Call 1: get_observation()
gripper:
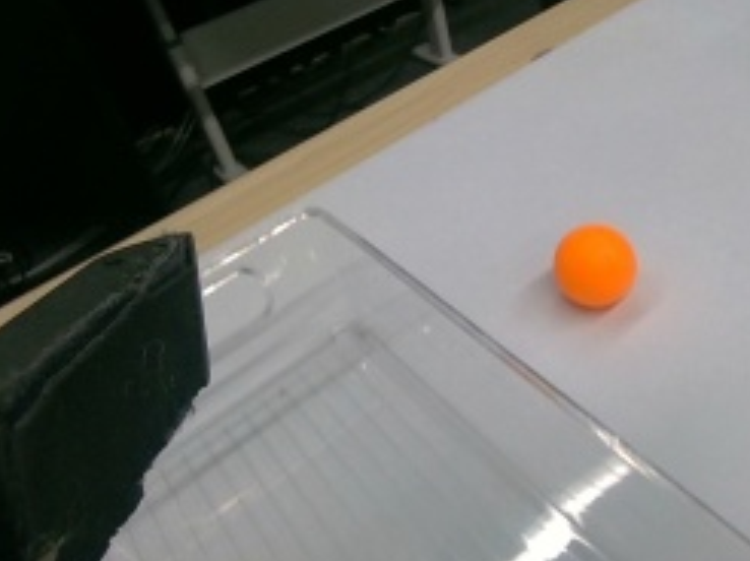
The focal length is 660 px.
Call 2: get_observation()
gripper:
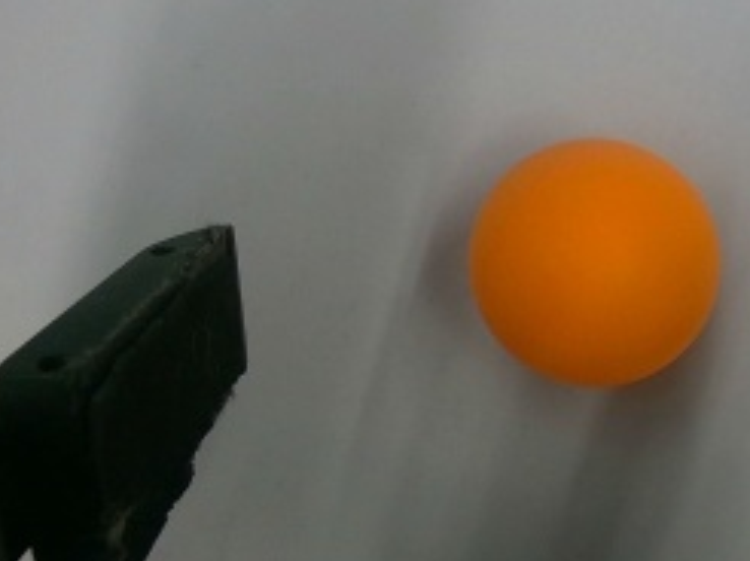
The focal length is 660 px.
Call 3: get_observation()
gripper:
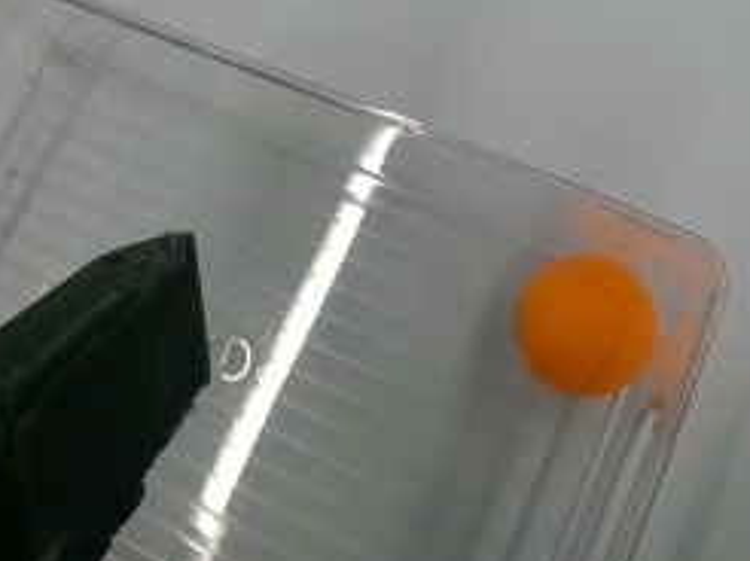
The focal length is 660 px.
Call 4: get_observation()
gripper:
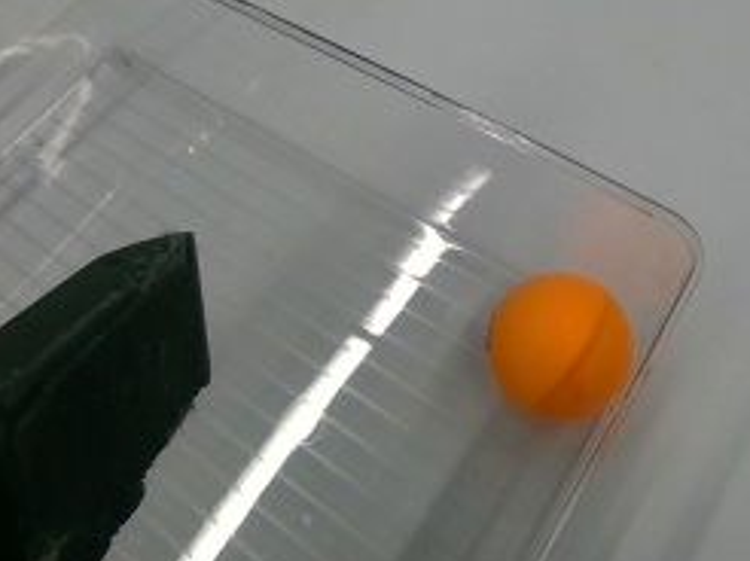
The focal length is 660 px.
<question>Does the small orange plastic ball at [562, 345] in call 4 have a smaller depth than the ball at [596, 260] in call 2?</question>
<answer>no</answer>
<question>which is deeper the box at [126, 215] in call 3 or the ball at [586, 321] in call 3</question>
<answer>box</answer>
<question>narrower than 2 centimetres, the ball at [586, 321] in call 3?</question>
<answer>no</answer>
